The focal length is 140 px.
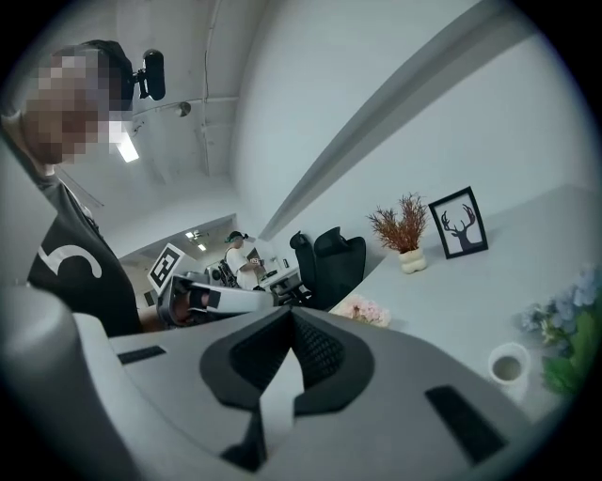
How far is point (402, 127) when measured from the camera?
508mm

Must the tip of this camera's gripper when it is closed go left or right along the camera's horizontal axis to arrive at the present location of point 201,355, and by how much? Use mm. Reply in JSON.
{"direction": "left", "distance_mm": 33}

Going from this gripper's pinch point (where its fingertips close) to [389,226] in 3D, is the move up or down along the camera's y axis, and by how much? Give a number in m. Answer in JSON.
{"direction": "up", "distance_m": 0.096}

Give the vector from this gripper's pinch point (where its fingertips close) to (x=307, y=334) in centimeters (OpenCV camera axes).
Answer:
(1.5, 1.2, -2.2)

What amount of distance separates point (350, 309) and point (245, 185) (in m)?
2.366

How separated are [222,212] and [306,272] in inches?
78.55

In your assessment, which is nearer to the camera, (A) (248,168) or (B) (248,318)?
(B) (248,318)

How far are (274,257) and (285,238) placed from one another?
2.483 ft

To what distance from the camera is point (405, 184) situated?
61.8cm

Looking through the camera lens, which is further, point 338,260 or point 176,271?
point 338,260

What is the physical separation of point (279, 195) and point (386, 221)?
1.151 m

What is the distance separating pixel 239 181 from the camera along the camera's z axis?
235.6cm

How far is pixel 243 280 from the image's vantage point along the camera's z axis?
180.4 centimetres

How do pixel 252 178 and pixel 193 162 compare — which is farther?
pixel 193 162

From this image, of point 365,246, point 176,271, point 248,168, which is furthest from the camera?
point 248,168

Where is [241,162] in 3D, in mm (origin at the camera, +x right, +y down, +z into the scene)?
(-843, -1198, 1973)

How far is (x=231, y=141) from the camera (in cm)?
200.1

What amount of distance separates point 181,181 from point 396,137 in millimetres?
3379

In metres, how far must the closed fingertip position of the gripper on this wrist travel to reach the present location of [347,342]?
0.057

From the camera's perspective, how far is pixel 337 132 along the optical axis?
67.7 cm

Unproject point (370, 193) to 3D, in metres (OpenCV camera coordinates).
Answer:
(0.470, -0.285, 0.815)

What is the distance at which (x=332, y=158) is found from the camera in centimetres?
91.6

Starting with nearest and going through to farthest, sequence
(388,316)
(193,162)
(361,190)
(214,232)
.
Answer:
(388,316), (361,190), (193,162), (214,232)

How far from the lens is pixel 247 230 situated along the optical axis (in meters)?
2.628

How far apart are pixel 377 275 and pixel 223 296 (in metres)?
0.611

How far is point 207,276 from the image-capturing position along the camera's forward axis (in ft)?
0.649

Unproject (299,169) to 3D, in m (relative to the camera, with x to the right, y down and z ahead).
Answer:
(0.031, -0.548, 1.053)
